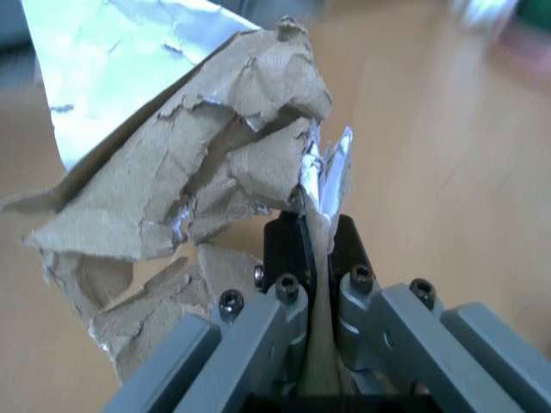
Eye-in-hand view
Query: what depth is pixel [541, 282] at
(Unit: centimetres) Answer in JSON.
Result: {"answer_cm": 26.9}
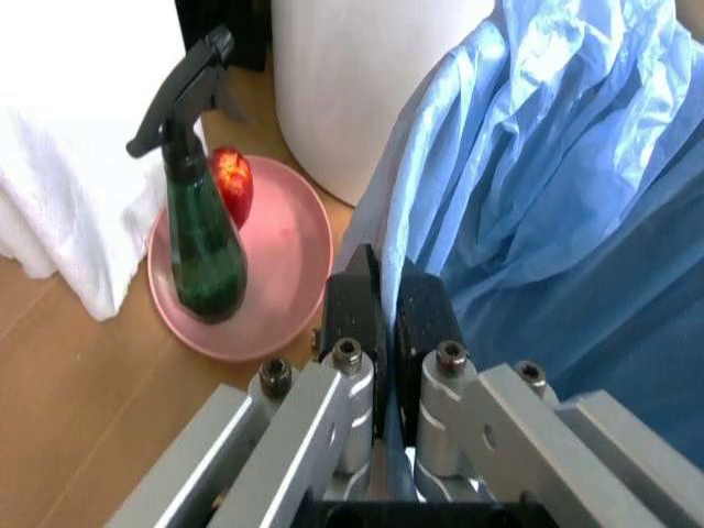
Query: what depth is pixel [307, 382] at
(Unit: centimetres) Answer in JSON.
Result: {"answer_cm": 8.0}
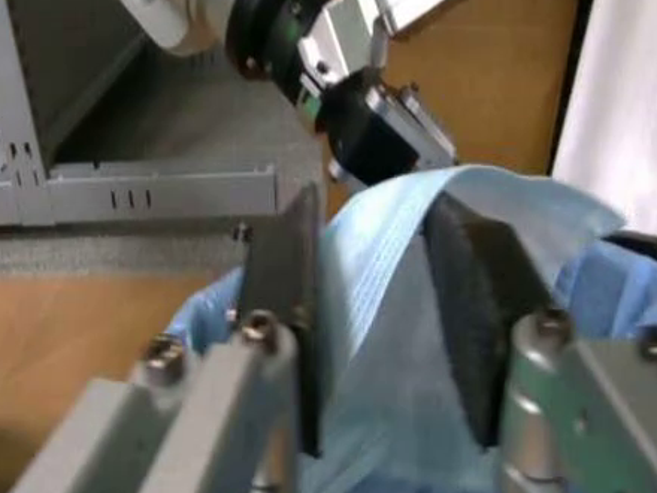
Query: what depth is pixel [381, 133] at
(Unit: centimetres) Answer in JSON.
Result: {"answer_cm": 23.8}
